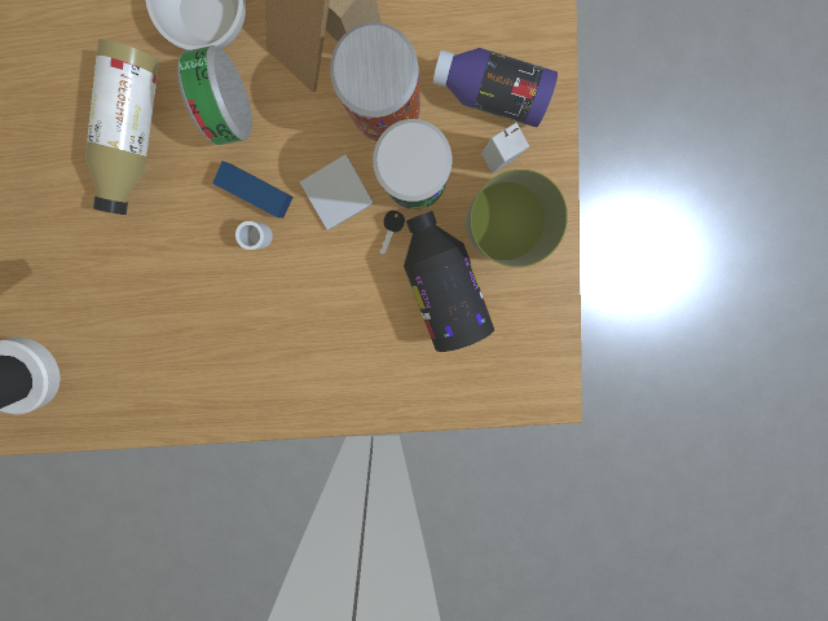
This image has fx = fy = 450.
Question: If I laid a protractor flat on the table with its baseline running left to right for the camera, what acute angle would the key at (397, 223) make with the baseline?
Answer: 68°

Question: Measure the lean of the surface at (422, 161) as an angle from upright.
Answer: 90°

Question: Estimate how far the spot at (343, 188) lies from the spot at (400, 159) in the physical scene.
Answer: 13.4cm

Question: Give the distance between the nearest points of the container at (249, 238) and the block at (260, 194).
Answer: 1.5cm

